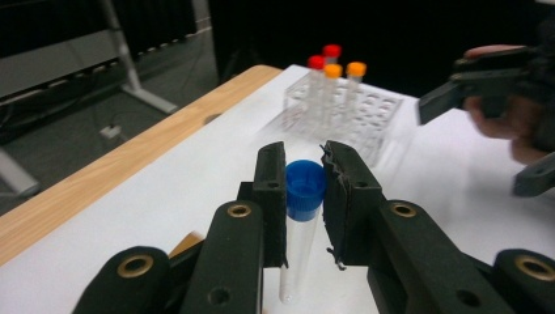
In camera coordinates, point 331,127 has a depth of 0.42 meters.
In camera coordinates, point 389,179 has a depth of 0.39 meters.
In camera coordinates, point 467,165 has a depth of 0.41 meters.
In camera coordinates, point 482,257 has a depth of 0.30 meters.
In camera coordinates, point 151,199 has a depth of 0.35 meters.
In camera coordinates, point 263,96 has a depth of 0.55 meters.
